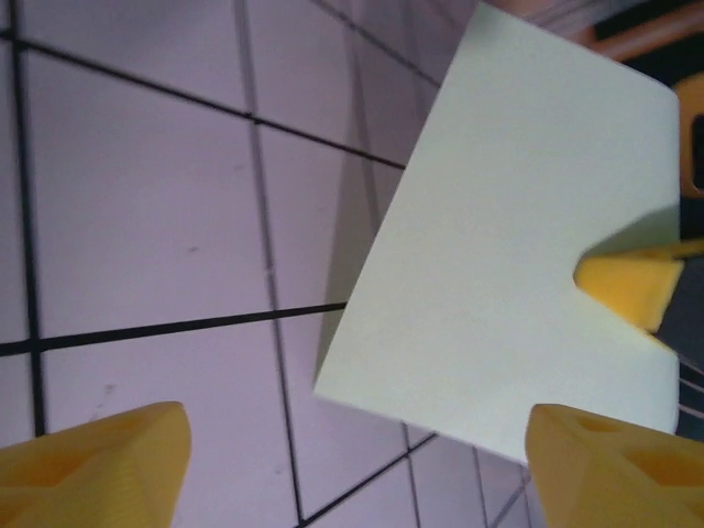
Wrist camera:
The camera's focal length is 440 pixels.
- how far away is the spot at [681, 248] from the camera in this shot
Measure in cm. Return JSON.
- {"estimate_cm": 19.9}
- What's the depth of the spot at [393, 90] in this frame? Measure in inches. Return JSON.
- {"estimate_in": 13.6}
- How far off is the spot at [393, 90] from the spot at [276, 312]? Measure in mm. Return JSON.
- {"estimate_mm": 222}
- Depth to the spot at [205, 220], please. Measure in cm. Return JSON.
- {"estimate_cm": 18.9}
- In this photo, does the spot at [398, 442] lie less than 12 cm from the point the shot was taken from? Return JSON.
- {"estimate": false}
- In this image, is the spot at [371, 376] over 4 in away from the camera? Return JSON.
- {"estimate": true}
